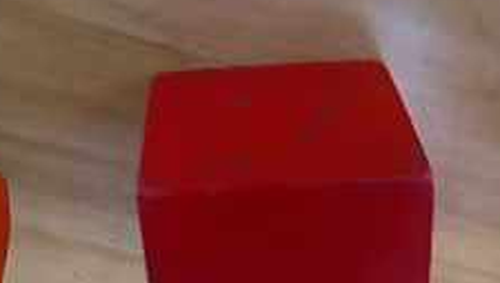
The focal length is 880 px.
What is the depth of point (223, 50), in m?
0.149
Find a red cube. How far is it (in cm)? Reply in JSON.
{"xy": [287, 226], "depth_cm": 11.4}
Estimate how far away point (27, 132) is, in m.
0.157
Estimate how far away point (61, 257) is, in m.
0.170
